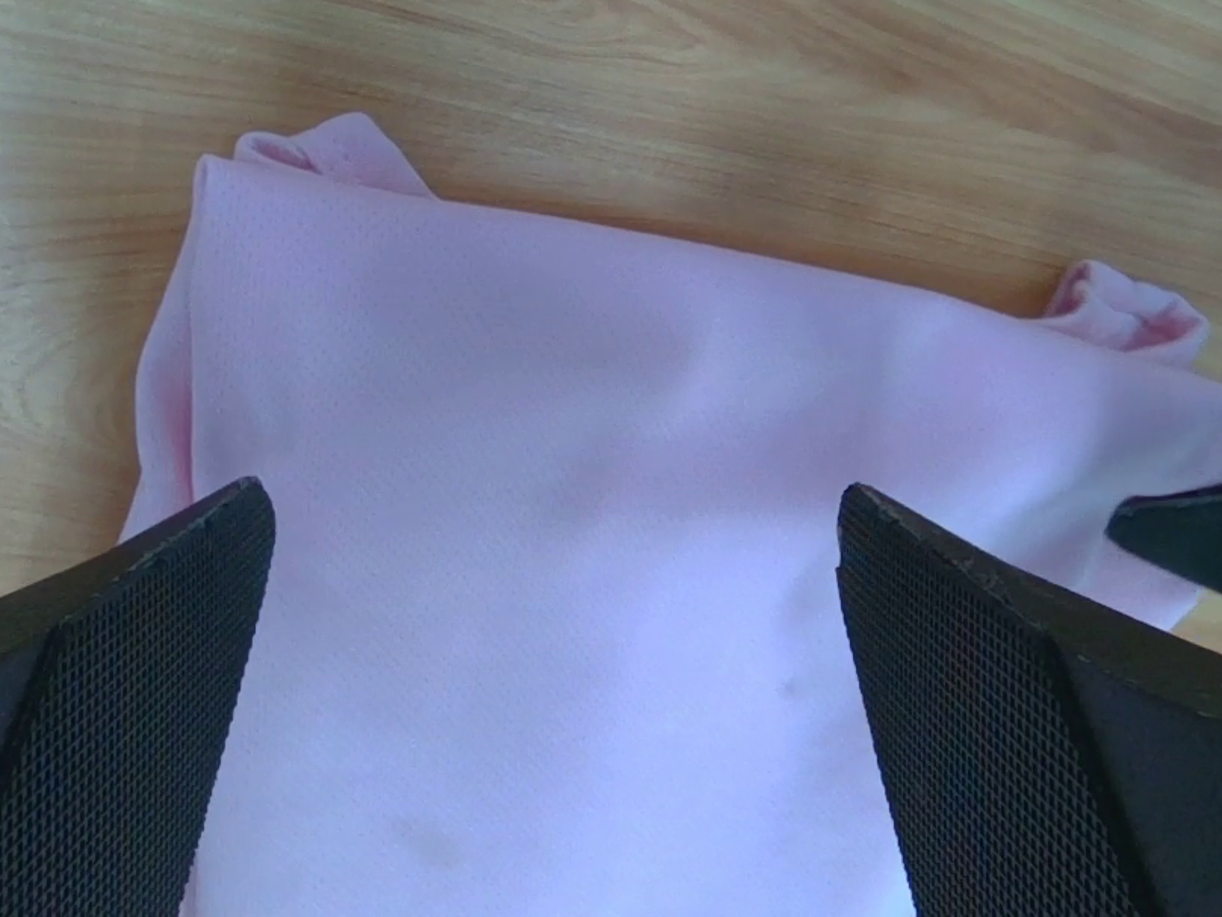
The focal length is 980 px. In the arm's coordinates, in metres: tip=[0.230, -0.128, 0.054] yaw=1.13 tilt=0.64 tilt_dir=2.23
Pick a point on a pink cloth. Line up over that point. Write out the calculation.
Pink cloth: at (552, 412)
Going straight down, the gripper lands at: (503, 443)
Offset right in the image ≈ 0.009 m
Offset up in the image ≈ 0.005 m
Image right, in the arm's axes = (cos(yaw), sin(yaw)) = (cos(1.13), sin(1.13)) = (0.427, 0.904)
Image up, in the arm's axes = (-sin(yaw), cos(yaw)) = (-0.904, 0.427)
Move = offset right * image right + offset up * image up = 0.009 * (0.427, 0.904) + 0.005 * (-0.904, 0.427) = (-0.001, 0.010) m
New position = tip + move = (0.230, -0.128) + (-0.001, 0.010) = (0.229, -0.118) m
Distance to move = sqrt((-0.001)^2 + 0.010^2) = 0.010 m
Lined up before moving (within 0.02 m)? 0.010 < 0.02, so yes
